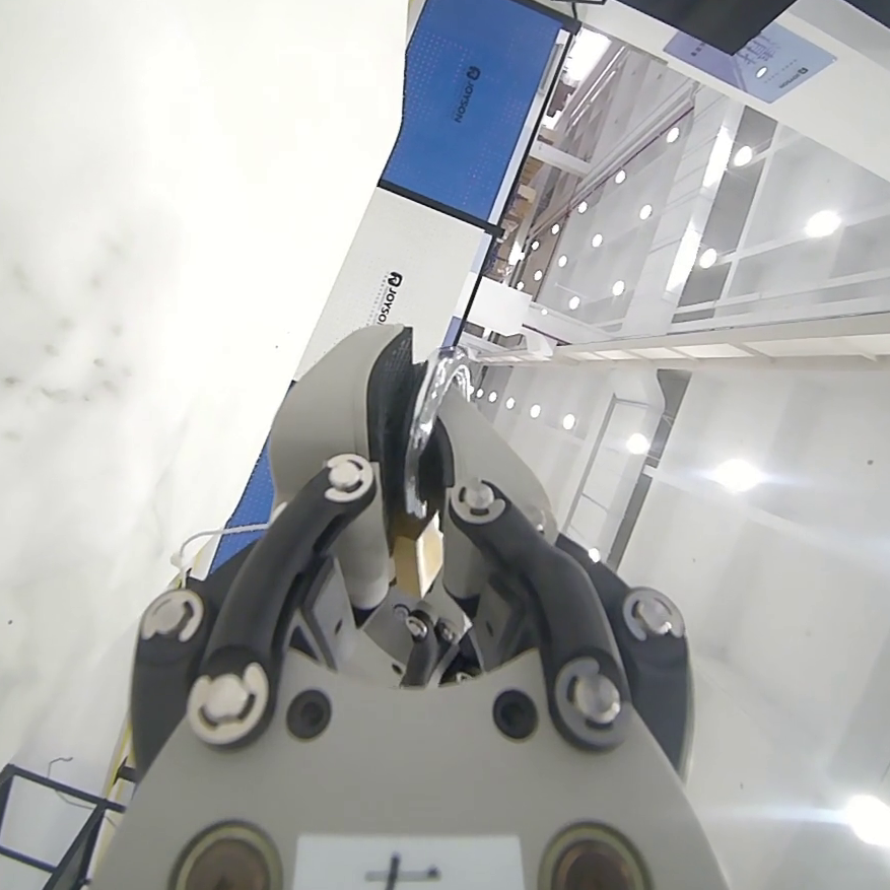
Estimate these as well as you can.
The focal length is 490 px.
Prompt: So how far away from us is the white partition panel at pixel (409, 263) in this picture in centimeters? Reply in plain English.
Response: Measured from the camera, the white partition panel at pixel (409, 263) is 325.7 centimetres away.

